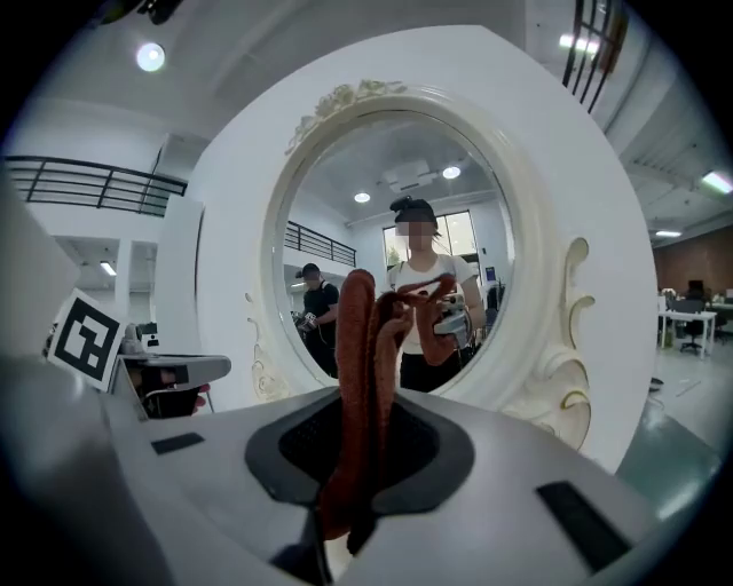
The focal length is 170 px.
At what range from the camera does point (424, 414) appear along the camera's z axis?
0.215ft

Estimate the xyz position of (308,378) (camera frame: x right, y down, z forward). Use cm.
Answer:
(-11.2, 15.4, 31.0)

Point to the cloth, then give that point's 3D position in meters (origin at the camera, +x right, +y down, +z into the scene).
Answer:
(365, 377), at (0.000, 0.043, 0.090)

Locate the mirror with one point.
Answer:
(395,246)

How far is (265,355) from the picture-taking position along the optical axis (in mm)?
351

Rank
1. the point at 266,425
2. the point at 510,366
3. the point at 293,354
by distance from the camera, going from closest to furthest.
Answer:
the point at 266,425
the point at 510,366
the point at 293,354

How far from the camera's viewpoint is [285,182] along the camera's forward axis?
13.60 inches

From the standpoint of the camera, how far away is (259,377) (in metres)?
0.363

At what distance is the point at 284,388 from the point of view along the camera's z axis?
33.1 centimetres

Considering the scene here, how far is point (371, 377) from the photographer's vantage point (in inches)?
3.59

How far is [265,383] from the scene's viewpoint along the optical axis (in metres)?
0.344

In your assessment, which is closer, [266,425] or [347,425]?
[266,425]

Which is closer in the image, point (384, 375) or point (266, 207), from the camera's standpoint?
point (384, 375)

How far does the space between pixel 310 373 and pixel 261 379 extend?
0.484 feet

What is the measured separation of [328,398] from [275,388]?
34.5 centimetres

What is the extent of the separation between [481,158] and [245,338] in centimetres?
61.9

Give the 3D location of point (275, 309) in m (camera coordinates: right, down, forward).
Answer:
(-0.201, 0.023, 0.357)

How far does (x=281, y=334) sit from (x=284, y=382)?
0.103m

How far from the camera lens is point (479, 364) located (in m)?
0.176
